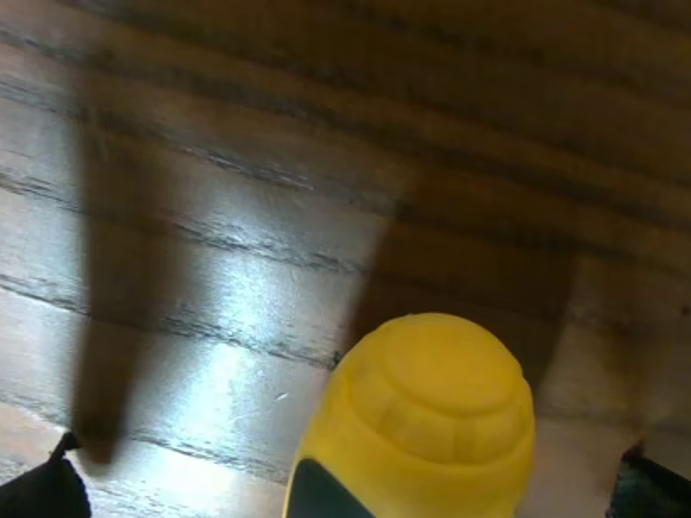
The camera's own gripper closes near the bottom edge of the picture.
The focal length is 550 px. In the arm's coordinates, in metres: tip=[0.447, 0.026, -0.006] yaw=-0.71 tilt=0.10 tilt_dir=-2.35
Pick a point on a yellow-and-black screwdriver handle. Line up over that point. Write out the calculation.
Yellow-and-black screwdriver handle: at (414, 457)
Spot straight below the gripper: (343, 478)
Gap right in the picture ≈ 0.009 m
Gap up in the picture ≈ 0.031 m
Picture right, in the arm's axes = (cos(yaw), sin(yaw)) = (cos(-0.71), sin(-0.71)) = (0.758, -0.652)
Picture up, in the arm's axes = (-sin(yaw), cos(yaw)) = (0.652, 0.758)
Move = gap right * picture right + gap up * picture up = 0.009 * (0.758, -0.652) + 0.031 * (0.652, 0.758) = (0.027, 0.018) m
New position = tip + move = (0.447, 0.026) + (0.027, 0.018) = (0.474, 0.044) m
Length of the move = sqrt(0.027^2 + 0.018^2) = 0.032 m
Lined up before moving (within 0.02 m)? 0.032 >= 0.02, so no
